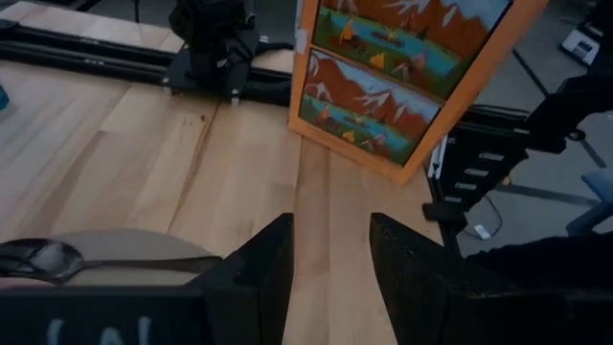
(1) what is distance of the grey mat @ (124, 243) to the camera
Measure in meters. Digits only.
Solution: 0.321
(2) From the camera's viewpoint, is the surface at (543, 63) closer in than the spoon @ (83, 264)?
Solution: No
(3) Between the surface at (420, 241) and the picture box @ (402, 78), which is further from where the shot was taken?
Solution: picture box @ (402, 78)
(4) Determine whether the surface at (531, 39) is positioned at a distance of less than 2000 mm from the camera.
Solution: No
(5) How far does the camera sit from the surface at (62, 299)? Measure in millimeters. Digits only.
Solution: 35
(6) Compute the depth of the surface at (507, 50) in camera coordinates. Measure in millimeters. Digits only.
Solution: 274
